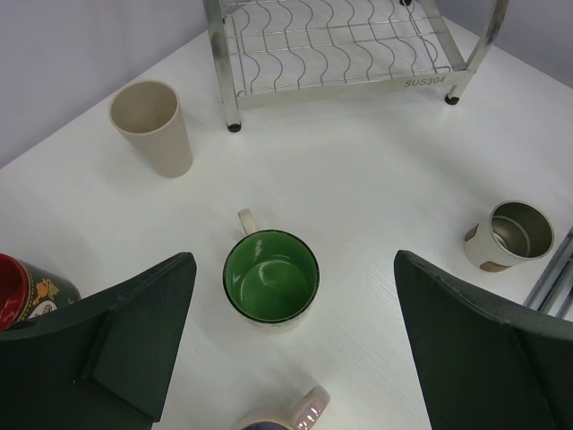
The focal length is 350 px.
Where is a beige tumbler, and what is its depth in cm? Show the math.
Pixel: (146, 114)
Edges: (125, 87), (192, 159)
Apparent size = √((192 - 125)² + (159 - 87)²) = 98 px
True size ≈ 13.2 cm
Depth = focal length × true size / apparent size = 350 × 13.2 / 98 = 47.1 cm
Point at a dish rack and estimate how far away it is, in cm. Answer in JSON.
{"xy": [281, 51], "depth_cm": 63.3}
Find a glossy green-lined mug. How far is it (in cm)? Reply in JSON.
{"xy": [271, 268], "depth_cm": 47.1}
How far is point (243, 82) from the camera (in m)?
0.60
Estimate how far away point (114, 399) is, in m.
0.09
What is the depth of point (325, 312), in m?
0.46
